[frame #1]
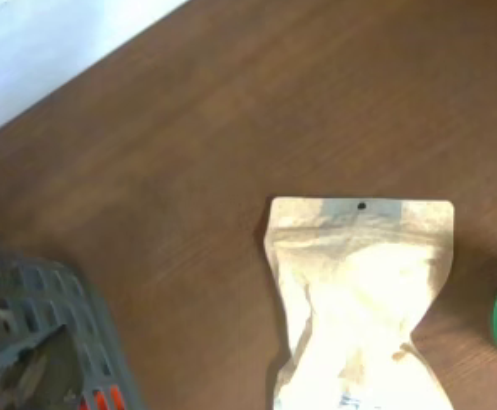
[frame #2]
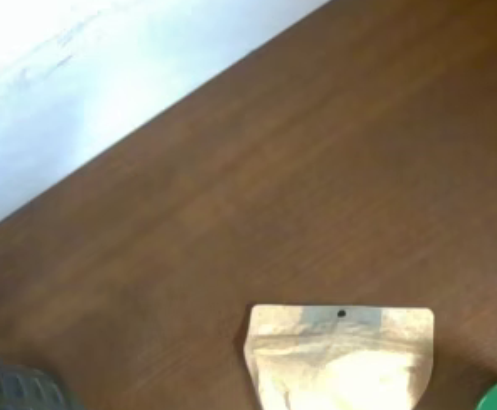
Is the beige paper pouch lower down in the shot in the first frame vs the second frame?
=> No.
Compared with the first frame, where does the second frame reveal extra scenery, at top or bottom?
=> Top.
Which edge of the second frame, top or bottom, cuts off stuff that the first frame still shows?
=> Bottom.
